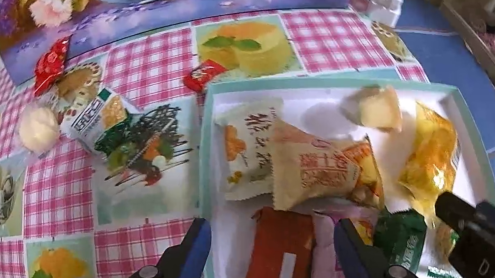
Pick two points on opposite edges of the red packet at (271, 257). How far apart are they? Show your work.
Actual size ~ 4.4 cm
Edges: (250, 253), (312, 265)
Size in the image = sqrt((312 - 250)**2 + (265 - 253)**2) = 63 px
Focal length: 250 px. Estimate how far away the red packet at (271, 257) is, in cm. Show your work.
Distance = focal length * actual size / size in the image = 250 * 4.4 / 63 = 17.5 cm
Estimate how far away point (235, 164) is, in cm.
20.1
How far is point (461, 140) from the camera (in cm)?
24.1
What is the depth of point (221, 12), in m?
0.303
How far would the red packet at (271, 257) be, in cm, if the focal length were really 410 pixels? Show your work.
Distance = focal length * actual size / size in the image = 410 * 4.4 / 63 = 28.6 cm
